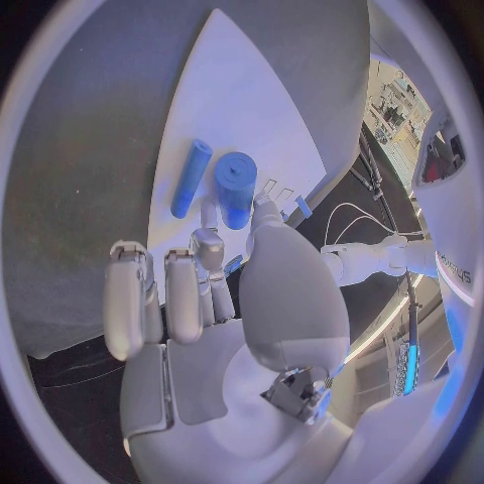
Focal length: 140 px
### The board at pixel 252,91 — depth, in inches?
2.7 in

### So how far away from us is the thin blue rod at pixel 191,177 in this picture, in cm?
8.1 cm

